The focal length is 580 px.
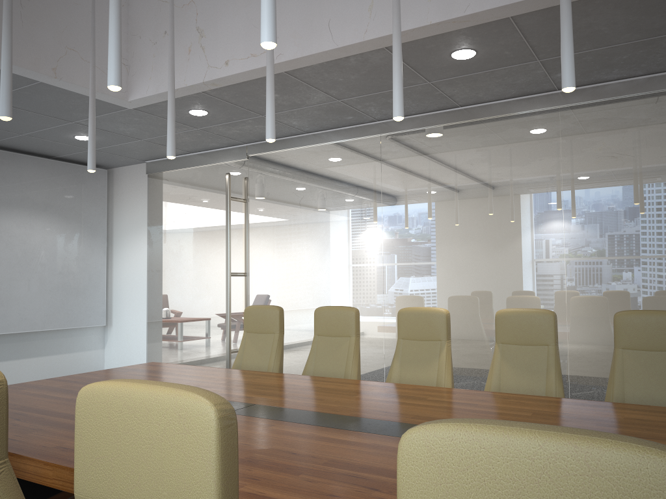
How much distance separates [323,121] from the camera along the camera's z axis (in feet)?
22.2

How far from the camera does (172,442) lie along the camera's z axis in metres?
1.15

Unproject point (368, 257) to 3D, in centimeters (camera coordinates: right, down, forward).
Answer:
(42, 10, 684)

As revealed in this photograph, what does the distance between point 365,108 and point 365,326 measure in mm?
2512

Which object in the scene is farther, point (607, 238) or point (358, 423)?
point (607, 238)

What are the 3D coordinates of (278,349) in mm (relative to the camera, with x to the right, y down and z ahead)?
(-500, 909, 5250)

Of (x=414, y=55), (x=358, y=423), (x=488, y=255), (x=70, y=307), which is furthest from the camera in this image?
(x=70, y=307)

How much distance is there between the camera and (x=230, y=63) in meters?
5.20

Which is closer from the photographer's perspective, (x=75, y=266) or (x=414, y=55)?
(x=414, y=55)

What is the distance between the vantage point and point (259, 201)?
7.72m

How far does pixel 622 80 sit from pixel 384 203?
2720 mm

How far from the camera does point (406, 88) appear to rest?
18.5 ft

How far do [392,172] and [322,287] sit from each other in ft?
5.42

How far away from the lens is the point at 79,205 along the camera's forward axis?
28.7ft

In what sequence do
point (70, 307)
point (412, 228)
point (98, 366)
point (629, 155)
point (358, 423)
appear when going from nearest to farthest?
point (358, 423), point (629, 155), point (412, 228), point (70, 307), point (98, 366)

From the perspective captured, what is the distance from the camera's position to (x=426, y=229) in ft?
21.2

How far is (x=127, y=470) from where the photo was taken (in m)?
1.21

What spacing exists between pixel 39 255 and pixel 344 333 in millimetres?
5385

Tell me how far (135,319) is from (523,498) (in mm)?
8807

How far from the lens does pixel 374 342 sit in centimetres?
675

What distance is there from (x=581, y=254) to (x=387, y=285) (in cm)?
212

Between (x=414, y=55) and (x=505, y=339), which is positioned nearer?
(x=505, y=339)

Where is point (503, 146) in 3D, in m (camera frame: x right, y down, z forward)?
(1.80, -1.08, 6.07)
